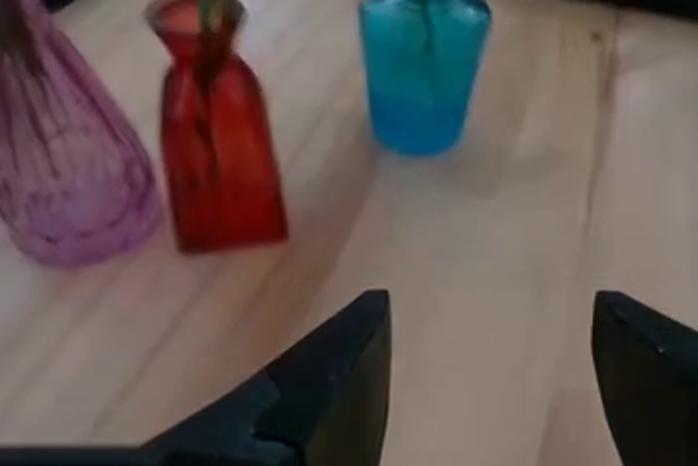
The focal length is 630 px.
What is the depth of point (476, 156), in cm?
36.4
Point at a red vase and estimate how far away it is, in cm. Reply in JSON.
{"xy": [219, 151], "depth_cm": 27.0}
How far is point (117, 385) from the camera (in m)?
0.25
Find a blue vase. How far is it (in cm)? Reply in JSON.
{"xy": [422, 53], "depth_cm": 31.8}
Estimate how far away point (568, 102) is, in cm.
41.1
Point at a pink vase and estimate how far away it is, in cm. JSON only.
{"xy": [24, 133], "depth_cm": 24.7}
